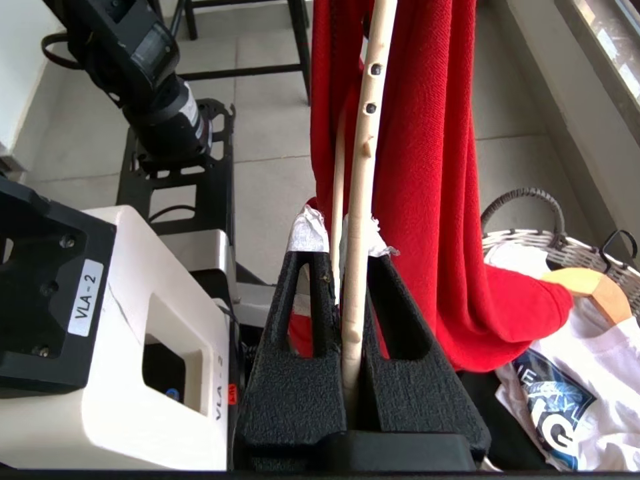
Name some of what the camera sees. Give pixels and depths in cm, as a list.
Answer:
- laundry basket [635, 281]: 61.3 cm

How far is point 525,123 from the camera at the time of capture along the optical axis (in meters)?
1.21

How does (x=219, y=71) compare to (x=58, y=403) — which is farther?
(x=219, y=71)

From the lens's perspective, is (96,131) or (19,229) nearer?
(19,229)

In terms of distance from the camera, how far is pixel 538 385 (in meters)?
0.53

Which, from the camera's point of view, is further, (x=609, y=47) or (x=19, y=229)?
(x=609, y=47)

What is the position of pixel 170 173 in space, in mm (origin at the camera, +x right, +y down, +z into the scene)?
(-200, -90, 568)

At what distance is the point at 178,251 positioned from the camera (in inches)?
19.36

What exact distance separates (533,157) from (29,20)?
5.077 feet

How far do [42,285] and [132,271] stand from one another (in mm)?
54

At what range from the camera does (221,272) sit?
47.9cm

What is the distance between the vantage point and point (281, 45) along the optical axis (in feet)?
4.83

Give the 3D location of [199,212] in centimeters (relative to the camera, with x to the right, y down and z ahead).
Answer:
(-14.9, -3.4, 52.7)

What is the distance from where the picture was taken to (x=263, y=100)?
1328 mm

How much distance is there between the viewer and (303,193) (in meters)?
1.14

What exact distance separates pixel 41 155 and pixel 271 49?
807 millimetres

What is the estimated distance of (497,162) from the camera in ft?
3.77

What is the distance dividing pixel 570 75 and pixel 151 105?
1.00m
